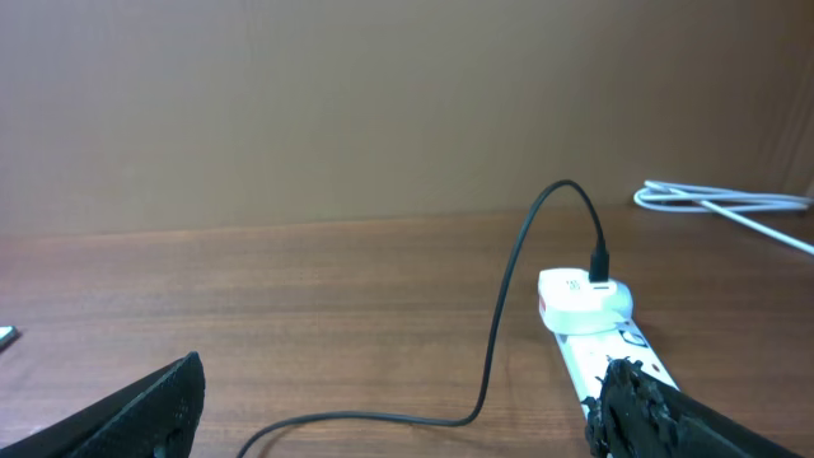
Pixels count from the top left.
(1) In the photo, does the white adapter located at (x=586, y=309) appear to the left of the hand?
Solution: no
(2) What distance along the pointing axis separates the jaws from the white adapter located at (x=586, y=309)? Tell me briefly.
Solution: 198 mm more.
